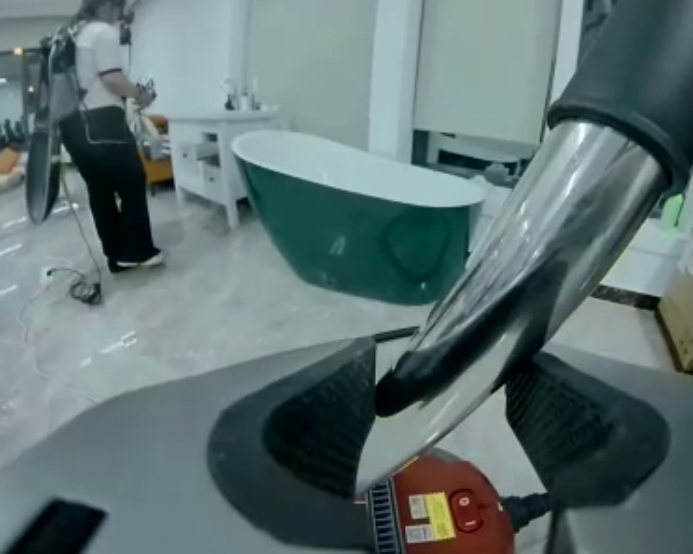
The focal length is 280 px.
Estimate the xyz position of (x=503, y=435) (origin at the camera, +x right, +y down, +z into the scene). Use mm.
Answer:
(421, 501, 738)

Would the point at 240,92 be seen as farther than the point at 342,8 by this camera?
Yes

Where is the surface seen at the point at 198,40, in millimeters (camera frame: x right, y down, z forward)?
(-1676, -2177, 2218)

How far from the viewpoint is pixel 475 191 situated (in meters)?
1.112

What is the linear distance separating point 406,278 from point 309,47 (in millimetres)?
1813

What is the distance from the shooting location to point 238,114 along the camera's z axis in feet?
5.747

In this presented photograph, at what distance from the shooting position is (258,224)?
206.9cm

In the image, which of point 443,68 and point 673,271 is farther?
point 443,68

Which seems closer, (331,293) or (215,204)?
(331,293)

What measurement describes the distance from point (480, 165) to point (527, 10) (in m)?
1.149

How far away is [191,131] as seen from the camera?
1.958 metres

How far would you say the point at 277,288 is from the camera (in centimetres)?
145.3

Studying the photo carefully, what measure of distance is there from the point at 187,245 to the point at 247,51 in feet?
5.753

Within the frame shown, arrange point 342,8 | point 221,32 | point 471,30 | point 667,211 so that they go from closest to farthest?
point 667,211 → point 471,30 → point 342,8 → point 221,32

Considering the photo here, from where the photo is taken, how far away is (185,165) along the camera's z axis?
7.102 feet

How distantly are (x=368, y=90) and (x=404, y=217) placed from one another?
111.8cm

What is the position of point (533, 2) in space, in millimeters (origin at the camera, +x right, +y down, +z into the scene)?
(840, -1351, 751)

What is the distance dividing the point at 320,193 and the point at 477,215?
2.242ft

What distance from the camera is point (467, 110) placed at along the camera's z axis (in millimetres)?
1262

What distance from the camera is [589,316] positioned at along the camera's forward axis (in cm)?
105.1

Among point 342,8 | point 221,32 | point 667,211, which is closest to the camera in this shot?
point 667,211

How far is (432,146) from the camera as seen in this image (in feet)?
6.165

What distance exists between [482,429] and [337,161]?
1477 millimetres
